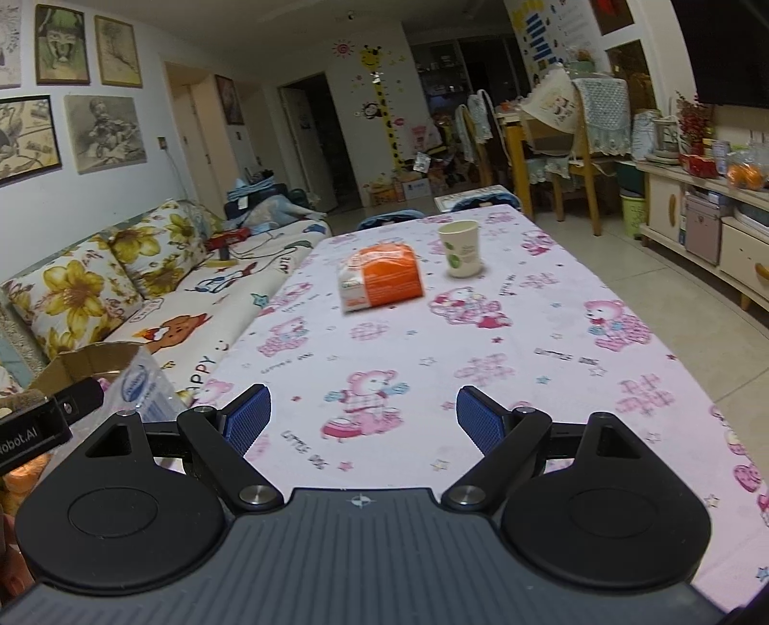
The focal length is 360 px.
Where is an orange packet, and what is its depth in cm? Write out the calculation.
Location: (380, 274)
Edges: (338, 283), (417, 267)
Span in pixels = √((417 - 338)² + (283 - 267)²) = 81 px
Real span ≈ 9.4 cm
Distance = focal length · real span / span in pixels = 360 · 9.4 / 81 = 41.8 cm
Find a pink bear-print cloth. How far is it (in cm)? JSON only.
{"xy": [618, 328], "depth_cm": 25.4}
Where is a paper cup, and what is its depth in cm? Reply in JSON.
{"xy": [468, 255], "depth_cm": 42.0}
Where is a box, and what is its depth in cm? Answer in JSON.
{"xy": [415, 189], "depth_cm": 345.4}
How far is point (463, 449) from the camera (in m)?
0.205
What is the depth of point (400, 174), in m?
3.456
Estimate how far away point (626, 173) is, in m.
1.244
